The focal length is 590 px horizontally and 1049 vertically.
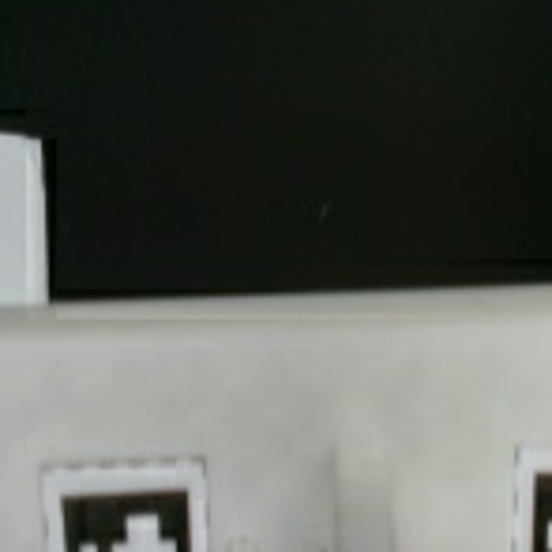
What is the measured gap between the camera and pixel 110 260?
16.2 centimetres

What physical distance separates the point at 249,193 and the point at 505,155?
0.063 metres

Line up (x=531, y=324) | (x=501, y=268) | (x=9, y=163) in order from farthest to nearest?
1. (x=9, y=163)
2. (x=501, y=268)
3. (x=531, y=324)

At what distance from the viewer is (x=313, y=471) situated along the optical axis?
110 millimetres

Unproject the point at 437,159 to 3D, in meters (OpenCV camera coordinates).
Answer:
(0.040, -0.016, 0.143)

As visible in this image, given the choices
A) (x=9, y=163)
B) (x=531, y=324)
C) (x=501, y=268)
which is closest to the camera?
(x=531, y=324)

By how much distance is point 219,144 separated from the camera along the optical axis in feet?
0.502

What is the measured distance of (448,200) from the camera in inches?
5.65

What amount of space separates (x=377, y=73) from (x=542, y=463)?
2.59 inches

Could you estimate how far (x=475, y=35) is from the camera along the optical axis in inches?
5.46

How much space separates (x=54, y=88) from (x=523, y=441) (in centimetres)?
12.4

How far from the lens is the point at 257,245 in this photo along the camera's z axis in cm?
15.4

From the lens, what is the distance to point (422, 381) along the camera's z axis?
0.106m

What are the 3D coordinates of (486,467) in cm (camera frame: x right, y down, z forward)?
(3.9, 2.0, 10.6)

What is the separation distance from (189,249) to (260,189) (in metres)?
0.021

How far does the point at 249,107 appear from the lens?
5.93 inches

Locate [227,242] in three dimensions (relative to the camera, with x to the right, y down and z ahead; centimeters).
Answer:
(-1.2, -0.5, 15.5)

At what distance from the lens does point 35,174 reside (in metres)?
0.163

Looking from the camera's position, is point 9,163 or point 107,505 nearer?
point 107,505

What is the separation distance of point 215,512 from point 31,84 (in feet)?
0.288

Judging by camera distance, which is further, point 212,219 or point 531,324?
point 212,219

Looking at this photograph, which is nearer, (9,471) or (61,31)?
(9,471)

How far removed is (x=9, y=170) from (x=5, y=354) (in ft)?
0.196
